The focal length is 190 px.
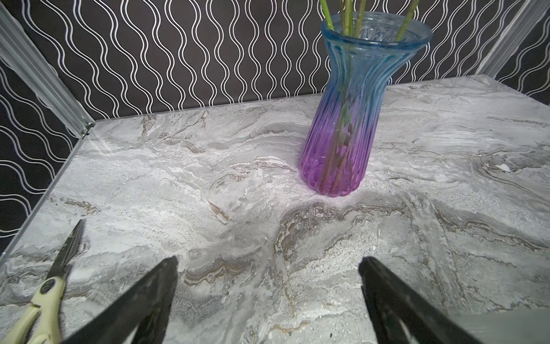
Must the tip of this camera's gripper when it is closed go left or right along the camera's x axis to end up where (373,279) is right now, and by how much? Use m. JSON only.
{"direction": "right", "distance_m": 0.048}

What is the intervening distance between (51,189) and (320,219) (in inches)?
19.22

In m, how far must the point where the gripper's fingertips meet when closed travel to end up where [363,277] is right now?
0.048

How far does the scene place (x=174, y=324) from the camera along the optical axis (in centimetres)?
21.6

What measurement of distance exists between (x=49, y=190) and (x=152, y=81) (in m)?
0.287

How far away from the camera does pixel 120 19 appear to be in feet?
1.273

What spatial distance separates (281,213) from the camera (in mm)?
302

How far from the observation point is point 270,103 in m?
0.506

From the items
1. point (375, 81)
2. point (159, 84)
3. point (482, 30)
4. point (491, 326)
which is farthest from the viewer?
point (482, 30)

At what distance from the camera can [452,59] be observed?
582 mm

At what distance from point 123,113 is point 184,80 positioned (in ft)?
0.629

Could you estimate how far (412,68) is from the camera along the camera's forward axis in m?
0.579

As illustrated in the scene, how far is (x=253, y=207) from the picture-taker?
0.310 metres

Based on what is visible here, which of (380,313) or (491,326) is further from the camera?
(491,326)

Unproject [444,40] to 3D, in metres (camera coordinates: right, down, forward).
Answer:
(0.490, -0.317, 0.539)

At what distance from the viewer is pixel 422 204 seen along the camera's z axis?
30.8cm

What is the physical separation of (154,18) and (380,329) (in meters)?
0.546

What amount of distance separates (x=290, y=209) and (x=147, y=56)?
1.471 ft

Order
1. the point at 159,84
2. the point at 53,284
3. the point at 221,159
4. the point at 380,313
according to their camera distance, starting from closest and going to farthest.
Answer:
the point at 380,313, the point at 53,284, the point at 221,159, the point at 159,84

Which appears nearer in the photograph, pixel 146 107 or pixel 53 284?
pixel 53 284

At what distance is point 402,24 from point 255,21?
34.8cm

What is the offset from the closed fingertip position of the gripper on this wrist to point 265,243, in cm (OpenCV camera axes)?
(-0.6, 5.7, 17.8)

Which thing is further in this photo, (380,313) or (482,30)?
(482,30)

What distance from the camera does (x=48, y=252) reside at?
268mm

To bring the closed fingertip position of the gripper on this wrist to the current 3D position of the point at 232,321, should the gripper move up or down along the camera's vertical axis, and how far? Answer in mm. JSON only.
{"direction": "down", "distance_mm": 118}

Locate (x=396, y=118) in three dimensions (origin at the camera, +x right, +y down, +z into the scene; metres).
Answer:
(0.302, -0.096, 0.459)

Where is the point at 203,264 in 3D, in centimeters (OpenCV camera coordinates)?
(-8.9, 12.8, 25.6)
